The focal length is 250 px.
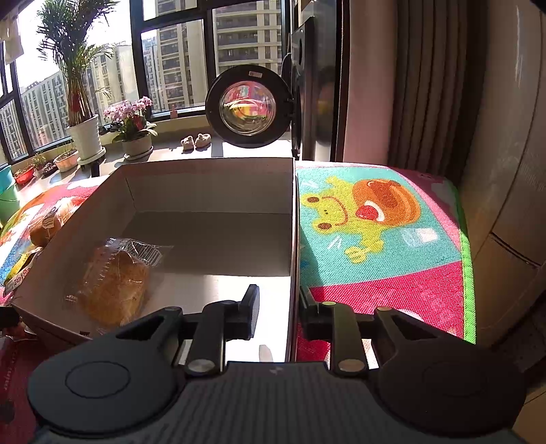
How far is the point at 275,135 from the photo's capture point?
137.7 centimetres

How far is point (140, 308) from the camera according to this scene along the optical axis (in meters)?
0.174

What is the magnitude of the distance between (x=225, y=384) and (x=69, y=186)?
0.488m

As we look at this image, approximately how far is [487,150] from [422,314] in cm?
43.5

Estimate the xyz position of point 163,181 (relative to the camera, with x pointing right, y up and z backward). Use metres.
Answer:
(-0.113, 0.050, -0.234)

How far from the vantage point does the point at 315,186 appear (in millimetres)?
306

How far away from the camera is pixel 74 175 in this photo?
1.768m

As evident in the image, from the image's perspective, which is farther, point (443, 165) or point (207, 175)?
point (443, 165)

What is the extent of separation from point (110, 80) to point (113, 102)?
23.6 cm

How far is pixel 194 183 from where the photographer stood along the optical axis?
9.42 inches

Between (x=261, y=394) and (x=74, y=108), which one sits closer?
(x=261, y=394)

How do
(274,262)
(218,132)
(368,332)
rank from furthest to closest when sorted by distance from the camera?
(218,132) → (274,262) → (368,332)

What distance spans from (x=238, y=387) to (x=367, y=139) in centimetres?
48.2

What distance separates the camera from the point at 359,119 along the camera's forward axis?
0.432 meters

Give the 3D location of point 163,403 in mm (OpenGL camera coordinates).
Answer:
(-24, -37, -42)

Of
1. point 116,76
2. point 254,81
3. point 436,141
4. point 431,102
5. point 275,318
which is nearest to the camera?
point 275,318

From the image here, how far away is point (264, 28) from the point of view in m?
1.687

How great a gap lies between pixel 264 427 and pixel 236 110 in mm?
1557

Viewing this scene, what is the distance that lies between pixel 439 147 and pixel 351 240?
37.4 centimetres

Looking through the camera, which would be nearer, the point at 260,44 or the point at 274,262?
the point at 274,262

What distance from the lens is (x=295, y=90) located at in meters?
1.090

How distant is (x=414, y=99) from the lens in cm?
37.2

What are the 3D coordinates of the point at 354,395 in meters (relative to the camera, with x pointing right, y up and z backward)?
(0.017, -0.036, -0.046)
